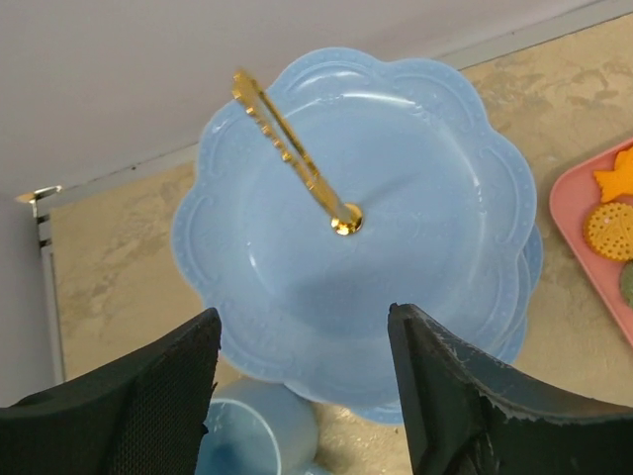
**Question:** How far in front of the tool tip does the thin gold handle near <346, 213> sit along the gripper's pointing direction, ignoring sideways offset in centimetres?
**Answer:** Still 5.4 centimeters.

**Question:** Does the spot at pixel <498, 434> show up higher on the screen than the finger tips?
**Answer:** No.

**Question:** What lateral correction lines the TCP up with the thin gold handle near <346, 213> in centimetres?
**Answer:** For the thin gold handle near <346, 213>: 1.3 centimeters right.

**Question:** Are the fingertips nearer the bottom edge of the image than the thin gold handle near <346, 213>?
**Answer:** Yes.

